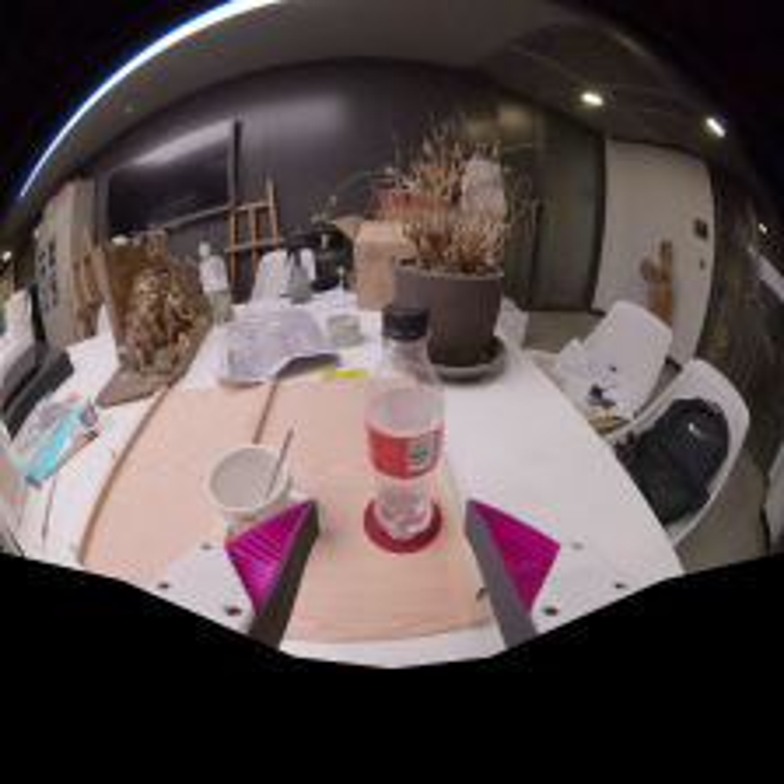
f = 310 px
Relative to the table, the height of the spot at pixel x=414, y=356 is 0.22 m.
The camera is 0.31 m above the table.
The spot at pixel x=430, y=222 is 0.29 m above the table.
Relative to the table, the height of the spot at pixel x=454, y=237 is 0.26 m.
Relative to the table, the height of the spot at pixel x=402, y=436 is 0.17 m.
